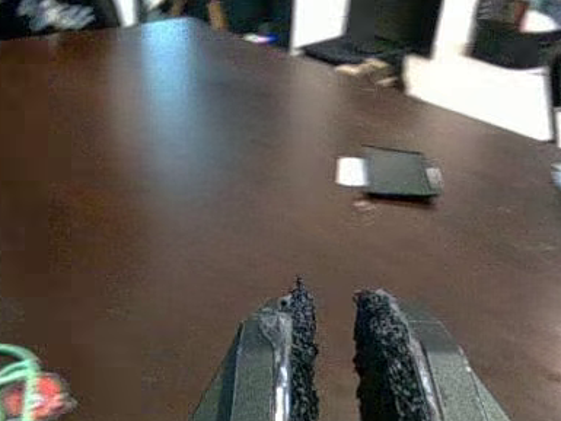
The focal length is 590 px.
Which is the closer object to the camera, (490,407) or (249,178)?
(490,407)

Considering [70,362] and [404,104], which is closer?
[70,362]

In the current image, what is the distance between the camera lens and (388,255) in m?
0.40

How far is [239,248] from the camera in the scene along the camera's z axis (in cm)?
39.1

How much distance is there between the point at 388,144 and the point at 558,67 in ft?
2.07

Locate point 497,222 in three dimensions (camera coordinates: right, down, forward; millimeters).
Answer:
(164, 9, 446)

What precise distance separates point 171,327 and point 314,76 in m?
0.49

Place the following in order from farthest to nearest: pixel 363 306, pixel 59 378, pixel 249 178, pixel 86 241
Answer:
pixel 249 178
pixel 86 241
pixel 59 378
pixel 363 306

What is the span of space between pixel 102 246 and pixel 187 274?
62 millimetres

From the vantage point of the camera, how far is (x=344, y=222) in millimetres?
430

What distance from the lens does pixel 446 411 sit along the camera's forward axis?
0.07 meters

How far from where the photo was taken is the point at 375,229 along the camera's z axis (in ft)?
1.39

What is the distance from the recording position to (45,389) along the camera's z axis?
0.27 m

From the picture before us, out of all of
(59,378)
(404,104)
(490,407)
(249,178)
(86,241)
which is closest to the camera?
(490,407)

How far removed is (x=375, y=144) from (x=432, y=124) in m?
0.09

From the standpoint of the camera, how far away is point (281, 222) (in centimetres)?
42.4

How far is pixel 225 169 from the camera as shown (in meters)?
0.49

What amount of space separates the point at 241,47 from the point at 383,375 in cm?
79.1

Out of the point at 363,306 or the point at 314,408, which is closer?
the point at 314,408

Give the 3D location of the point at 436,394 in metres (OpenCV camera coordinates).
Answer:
(0.021, 0.025, 0.078)

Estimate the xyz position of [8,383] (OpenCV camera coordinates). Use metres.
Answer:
(-0.126, 0.080, 0.270)

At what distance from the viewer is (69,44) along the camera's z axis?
782mm

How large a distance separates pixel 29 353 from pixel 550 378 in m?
0.27
